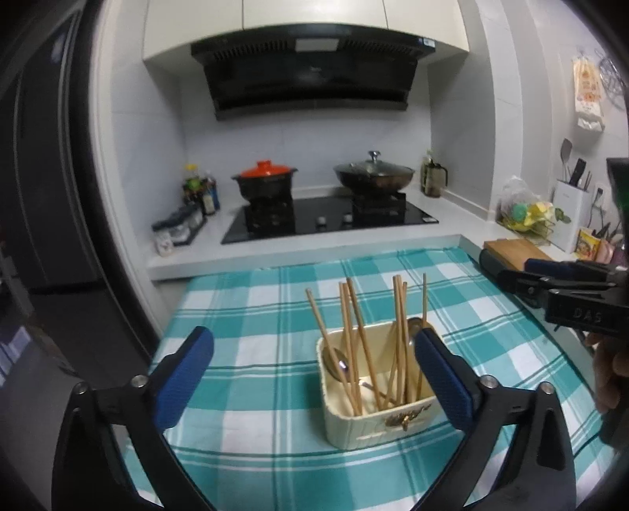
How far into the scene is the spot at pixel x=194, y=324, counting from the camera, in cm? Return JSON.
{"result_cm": 49.6}
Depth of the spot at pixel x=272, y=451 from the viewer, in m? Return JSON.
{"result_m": 0.257}
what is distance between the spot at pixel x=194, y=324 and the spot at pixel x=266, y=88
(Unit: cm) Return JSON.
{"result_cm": 89.8}
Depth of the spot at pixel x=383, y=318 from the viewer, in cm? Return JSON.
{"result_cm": 48.4}
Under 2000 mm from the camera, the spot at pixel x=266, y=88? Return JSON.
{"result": true}
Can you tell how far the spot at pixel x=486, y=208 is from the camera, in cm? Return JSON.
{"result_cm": 77.6}
